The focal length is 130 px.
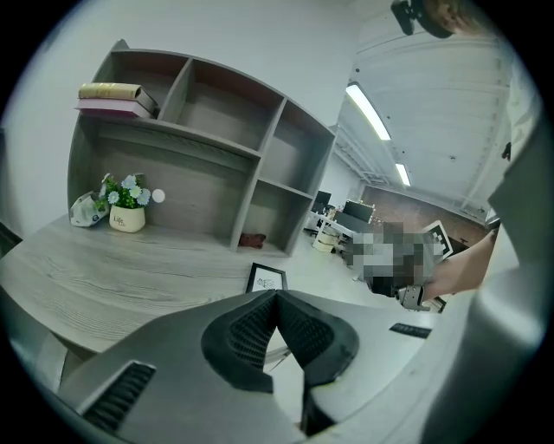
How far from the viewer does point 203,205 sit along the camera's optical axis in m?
0.467

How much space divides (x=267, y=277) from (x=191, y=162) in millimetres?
466

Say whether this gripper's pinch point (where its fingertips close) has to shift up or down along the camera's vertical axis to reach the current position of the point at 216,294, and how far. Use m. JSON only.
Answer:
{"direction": "down", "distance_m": 0.116}

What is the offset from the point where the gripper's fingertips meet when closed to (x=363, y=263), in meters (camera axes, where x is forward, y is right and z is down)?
(0.091, 0.145, 0.021)

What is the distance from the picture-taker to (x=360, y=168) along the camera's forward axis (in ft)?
13.256

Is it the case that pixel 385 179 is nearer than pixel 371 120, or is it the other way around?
pixel 371 120

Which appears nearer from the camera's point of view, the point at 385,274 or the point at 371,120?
the point at 385,274

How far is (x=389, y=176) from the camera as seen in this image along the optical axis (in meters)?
3.543

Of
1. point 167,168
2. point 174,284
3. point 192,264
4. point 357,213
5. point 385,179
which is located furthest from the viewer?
point 385,179

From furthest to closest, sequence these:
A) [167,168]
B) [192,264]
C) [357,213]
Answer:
[357,213]
[167,168]
[192,264]

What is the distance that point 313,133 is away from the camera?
0.507m

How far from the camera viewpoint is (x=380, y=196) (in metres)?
4.481

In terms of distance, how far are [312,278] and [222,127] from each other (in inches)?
25.68

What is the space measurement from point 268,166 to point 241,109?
24.8 cm

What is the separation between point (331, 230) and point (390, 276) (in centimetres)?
303.8

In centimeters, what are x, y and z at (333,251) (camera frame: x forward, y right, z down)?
(337.2, 154.3, 81.7)

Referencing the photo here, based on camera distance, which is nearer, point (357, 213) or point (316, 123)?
point (316, 123)

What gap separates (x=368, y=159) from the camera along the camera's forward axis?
3238 millimetres

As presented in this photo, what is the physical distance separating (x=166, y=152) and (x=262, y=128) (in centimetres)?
36.6

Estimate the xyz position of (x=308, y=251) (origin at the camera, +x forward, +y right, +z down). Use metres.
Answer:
(2.853, 0.702, 0.670)

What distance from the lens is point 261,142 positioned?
1.299ft

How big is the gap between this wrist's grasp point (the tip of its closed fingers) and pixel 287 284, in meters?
0.311

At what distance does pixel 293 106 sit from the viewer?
35.8cm

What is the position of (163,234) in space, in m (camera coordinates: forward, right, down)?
(0.371, -0.400, 0.047)

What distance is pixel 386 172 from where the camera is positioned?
11.188 feet

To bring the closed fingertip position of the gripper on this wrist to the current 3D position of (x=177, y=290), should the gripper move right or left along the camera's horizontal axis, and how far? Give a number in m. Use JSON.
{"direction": "left", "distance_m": 0.224}

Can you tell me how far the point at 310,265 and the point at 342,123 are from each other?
10.656 feet
